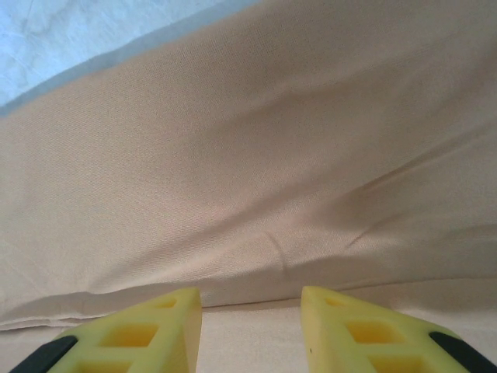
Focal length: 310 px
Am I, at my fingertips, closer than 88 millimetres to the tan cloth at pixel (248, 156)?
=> Yes
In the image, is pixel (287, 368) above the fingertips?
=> No
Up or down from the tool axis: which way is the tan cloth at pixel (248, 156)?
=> Up
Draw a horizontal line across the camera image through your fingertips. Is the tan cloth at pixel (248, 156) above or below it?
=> Above
